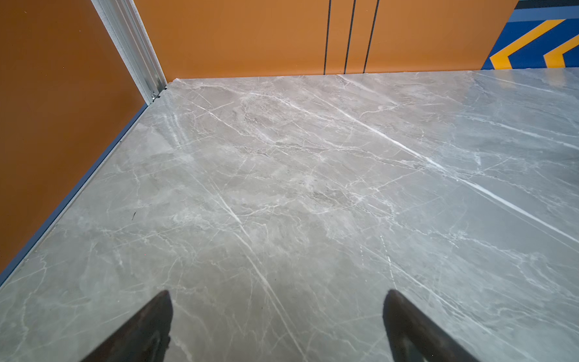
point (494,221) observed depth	19.9 cm
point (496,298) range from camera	16.0 cm
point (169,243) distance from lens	19.5 cm
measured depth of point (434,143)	26.7 cm
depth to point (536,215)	20.1 cm
